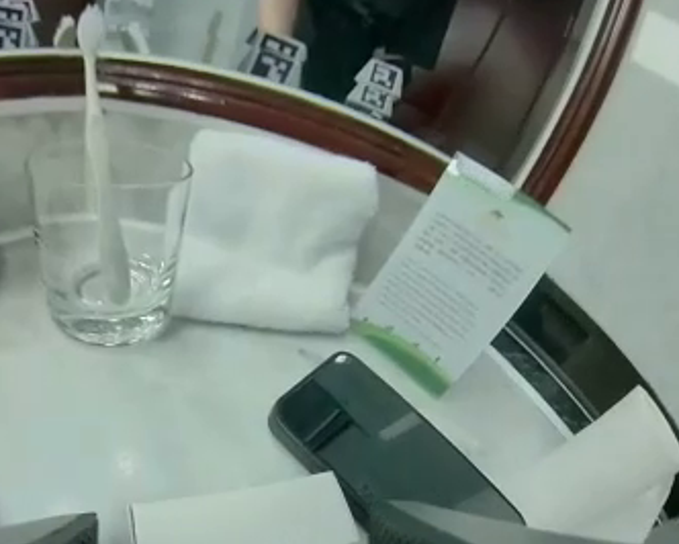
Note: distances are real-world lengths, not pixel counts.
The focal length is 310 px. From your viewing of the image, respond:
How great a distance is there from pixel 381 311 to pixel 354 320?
21 millimetres

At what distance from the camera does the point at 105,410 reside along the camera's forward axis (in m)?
0.099

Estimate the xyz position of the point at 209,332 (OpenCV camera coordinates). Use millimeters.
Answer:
(-77, 34, 171)

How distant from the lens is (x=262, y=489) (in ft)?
0.242

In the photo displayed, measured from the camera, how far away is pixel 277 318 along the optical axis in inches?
7.68

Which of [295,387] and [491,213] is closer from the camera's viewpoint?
[295,387]

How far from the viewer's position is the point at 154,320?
0.149 m

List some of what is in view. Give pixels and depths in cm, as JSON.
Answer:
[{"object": "folded white towel", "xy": [277, 228], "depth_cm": 20.0}]

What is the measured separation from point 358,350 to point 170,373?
0.443 feet

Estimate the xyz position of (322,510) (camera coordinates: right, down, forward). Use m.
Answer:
(-0.001, 0.071, 0.077)

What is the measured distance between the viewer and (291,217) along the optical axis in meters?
0.202

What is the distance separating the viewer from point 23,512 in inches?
1.83

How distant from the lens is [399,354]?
233 millimetres

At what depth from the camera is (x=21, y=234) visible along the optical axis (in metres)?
0.157

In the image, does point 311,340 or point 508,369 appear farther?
point 508,369

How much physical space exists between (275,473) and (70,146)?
0.252 meters

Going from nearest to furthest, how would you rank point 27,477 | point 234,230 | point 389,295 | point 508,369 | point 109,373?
1. point 27,477
2. point 109,373
3. point 234,230
4. point 389,295
5. point 508,369
